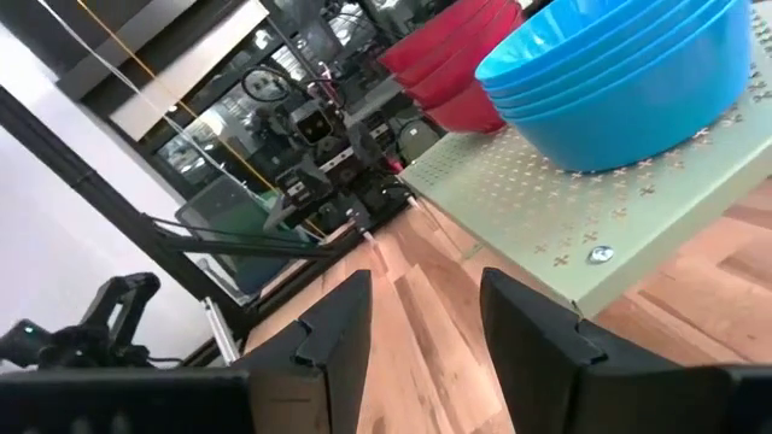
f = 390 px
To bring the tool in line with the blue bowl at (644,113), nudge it right.
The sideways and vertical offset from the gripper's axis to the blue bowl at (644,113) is 9.4cm right and 4.0cm up.
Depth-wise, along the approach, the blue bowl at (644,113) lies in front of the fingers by 7.1cm.
